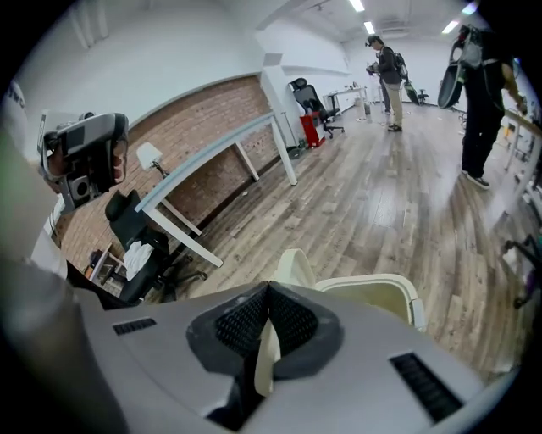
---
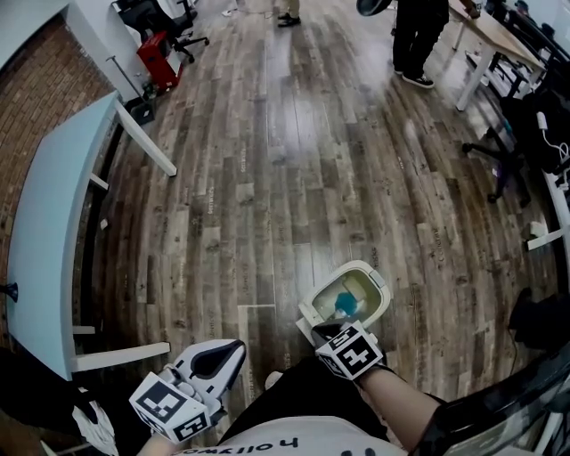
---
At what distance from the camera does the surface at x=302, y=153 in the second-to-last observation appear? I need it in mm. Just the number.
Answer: 1913
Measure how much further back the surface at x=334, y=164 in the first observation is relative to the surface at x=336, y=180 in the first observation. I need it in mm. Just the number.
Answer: 206
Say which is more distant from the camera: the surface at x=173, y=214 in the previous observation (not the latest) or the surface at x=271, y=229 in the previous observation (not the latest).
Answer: surface at x=173, y=214 in the previous observation (not the latest)
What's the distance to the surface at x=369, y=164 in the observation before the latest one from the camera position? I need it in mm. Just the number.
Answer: 1079
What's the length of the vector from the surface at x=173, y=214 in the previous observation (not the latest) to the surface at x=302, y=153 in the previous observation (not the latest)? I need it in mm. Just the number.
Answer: 2036
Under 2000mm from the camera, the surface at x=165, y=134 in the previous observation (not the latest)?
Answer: Yes.
